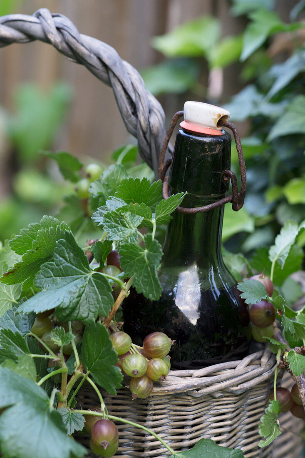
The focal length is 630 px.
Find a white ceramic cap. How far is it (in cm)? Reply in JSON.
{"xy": [204, 114], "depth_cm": 37.8}
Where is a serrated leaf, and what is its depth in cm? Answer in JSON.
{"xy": [71, 286], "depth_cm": 35.0}
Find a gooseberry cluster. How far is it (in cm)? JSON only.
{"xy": [262, 312], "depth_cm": 40.5}
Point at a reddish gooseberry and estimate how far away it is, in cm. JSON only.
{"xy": [157, 344], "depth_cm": 36.4}
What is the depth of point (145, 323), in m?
0.40
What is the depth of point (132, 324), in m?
0.40
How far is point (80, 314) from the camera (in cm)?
34.5
